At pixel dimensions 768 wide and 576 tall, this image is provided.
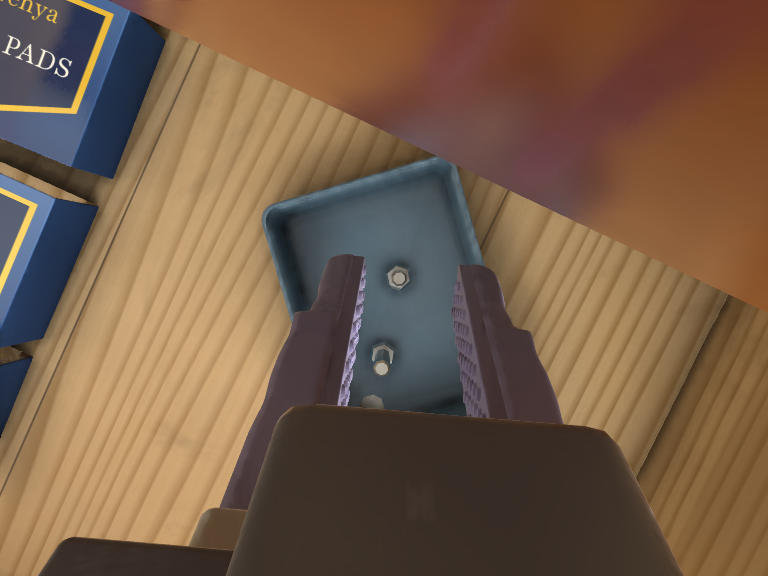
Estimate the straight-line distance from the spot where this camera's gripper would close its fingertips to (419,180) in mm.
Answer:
213

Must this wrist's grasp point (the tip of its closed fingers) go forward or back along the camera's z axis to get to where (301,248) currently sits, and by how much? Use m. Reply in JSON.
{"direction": "forward", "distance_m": 0.205}

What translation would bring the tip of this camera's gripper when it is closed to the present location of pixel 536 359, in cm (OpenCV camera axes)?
(2.5, 1.7, -4.9)

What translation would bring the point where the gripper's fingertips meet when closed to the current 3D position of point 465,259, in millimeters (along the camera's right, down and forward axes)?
(47, -18, 201)

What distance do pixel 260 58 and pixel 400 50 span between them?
1.79 inches

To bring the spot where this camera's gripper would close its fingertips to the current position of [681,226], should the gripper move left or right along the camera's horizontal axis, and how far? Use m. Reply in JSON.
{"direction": "right", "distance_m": 0.038}

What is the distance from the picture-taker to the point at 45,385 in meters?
0.382

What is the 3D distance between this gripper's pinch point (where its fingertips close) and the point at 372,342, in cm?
21.1

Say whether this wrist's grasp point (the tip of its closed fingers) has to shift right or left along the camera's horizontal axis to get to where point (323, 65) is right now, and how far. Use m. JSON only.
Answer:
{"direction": "left", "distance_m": 0.018}

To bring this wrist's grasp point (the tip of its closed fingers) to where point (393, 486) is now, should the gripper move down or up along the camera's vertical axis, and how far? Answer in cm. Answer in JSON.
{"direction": "down", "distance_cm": 1.6}

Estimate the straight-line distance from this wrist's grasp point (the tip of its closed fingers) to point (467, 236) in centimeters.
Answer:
17.9

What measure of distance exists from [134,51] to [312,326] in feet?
0.983

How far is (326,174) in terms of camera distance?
374 mm

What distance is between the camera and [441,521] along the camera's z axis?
0.039 m

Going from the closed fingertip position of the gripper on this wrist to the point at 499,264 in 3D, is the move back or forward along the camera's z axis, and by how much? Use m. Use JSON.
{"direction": "forward", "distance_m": 0.207}

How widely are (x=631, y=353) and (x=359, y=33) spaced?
0.361m

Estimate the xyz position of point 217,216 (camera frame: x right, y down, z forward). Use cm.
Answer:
(-11.4, -4.9, 37.6)

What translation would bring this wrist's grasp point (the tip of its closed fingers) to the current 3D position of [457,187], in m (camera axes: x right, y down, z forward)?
(0.036, -0.058, 0.156)

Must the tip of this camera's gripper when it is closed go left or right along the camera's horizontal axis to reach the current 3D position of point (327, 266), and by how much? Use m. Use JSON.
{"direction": "left", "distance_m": 0.024}

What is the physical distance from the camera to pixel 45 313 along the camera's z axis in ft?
1.212
